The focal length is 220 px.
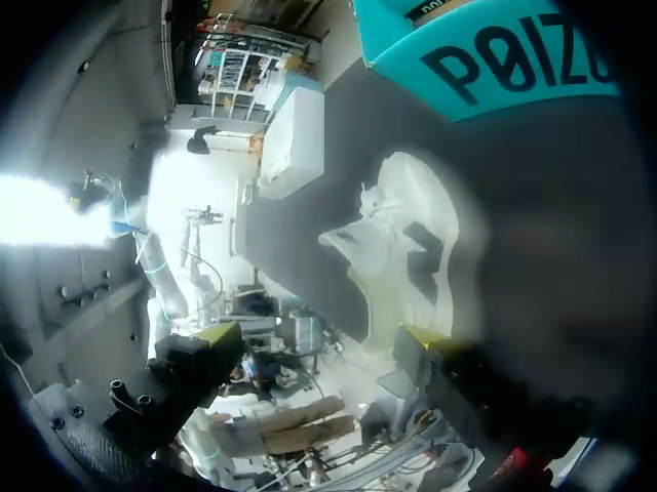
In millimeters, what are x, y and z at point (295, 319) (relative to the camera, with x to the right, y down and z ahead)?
(-255, 679, 2001)

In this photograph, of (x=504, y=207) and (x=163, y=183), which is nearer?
(x=504, y=207)

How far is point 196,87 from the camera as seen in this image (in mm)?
3315

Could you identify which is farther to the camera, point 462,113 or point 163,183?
point 163,183

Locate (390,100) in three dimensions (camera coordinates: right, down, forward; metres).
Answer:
(0.132, -0.283, 0.329)

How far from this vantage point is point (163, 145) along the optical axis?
362.0 centimetres

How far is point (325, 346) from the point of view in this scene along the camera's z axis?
2.10 m

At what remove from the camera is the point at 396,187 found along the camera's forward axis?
0.866 ft

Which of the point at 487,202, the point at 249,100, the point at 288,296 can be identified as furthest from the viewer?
the point at 249,100

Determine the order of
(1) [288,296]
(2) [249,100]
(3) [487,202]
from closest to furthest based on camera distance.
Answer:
(3) [487,202]
(1) [288,296]
(2) [249,100]

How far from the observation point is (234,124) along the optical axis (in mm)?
4265

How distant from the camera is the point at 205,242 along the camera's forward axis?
420.4 cm

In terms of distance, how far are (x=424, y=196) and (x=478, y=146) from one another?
10.8cm

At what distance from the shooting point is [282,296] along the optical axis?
2682 mm

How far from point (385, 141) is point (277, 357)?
8.462 feet

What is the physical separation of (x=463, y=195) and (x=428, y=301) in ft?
0.47

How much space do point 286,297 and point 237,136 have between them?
4006 mm

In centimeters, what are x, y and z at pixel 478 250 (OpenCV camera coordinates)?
(19.1, 0.2, 21.3)

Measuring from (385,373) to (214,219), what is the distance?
76.80 inches

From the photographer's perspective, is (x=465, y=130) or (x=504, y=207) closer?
(x=504, y=207)

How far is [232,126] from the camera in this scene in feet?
13.96

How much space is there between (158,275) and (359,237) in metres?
0.68

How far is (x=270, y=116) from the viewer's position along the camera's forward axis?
429.0 cm
